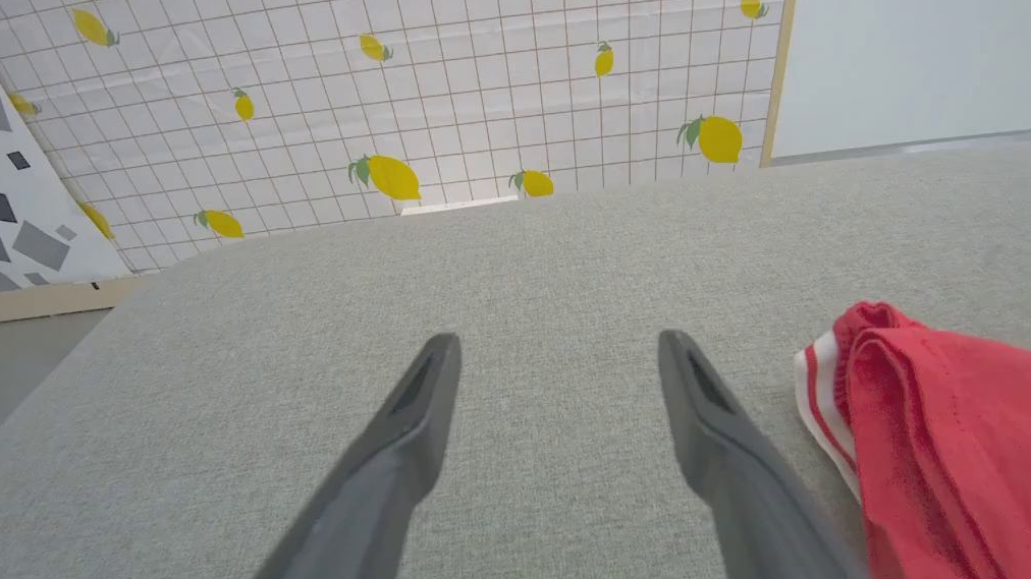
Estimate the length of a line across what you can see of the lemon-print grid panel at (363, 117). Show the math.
Real size ≈ 129.5 cm
Edges: (22, 117), (767, 117)
Apparent size = 767 − 22 = 745 px
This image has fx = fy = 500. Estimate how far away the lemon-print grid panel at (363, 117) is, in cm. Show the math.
Distance from the camera = focal length × real size ÷ apparent size = 500 × 129.5 ÷ 745 = 86.9 cm
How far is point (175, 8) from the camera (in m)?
0.723
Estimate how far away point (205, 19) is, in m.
0.735
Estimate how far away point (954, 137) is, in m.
1.108
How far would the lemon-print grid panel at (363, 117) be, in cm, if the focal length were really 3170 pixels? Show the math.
Distance from the camera = focal length × real size ÷ apparent size = 3170 × 129.5 ÷ 745 = 551.0 cm
